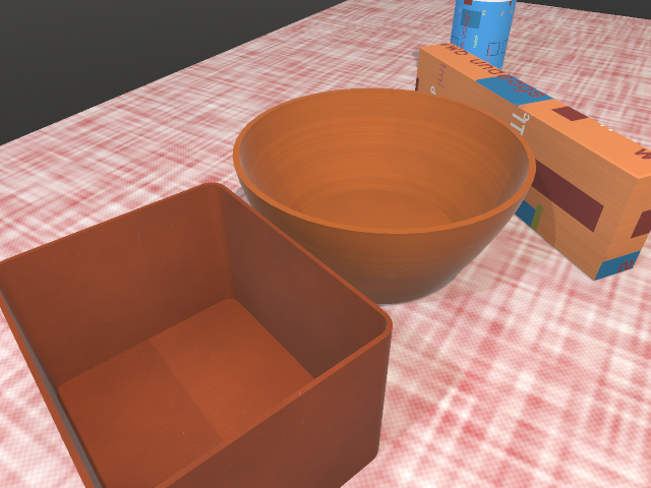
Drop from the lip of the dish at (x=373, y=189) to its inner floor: 5.4 cm
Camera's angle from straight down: 52 deg
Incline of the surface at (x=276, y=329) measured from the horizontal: 90 deg
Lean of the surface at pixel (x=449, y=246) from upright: 15 deg
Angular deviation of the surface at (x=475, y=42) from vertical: 0 deg
